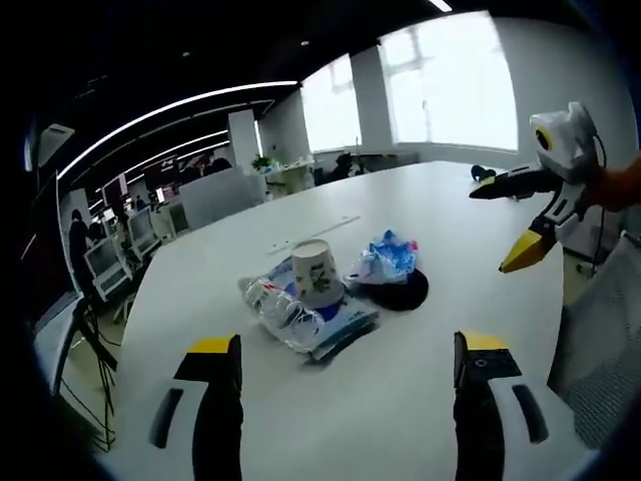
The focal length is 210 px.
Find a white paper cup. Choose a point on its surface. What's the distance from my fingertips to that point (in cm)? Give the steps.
Where the fingertips would meet: at (336, 328), depth: about 12.4 cm
White paper cup: at (316, 281), depth: about 27.6 cm
Ahead = object depth - fingertip depth = 27.6 - 12.4 = 15.2 cm
Right of the fingertips: about -2.9 cm
Down from the fingertips: about -0.5 cm
Straight-line distance = sqrt(ahead^2 + right^2 + down^2) = sqrt(15.2^2 + (-2.9)^2 + (-0.5)^2) = 15.5 cm
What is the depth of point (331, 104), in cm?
326.3
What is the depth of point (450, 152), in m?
2.073
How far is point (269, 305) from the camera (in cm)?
24.8
